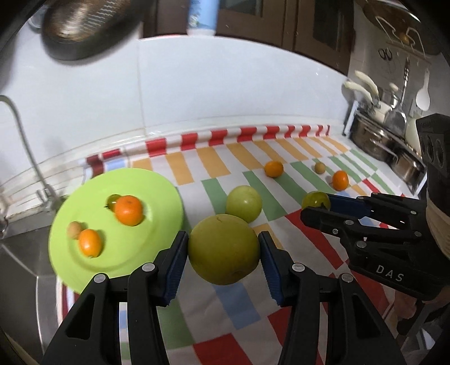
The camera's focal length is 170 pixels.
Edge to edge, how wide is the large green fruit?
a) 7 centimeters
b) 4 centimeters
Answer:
b
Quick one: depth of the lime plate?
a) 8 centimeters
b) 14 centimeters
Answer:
b
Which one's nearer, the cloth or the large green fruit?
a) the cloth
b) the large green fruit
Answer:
b
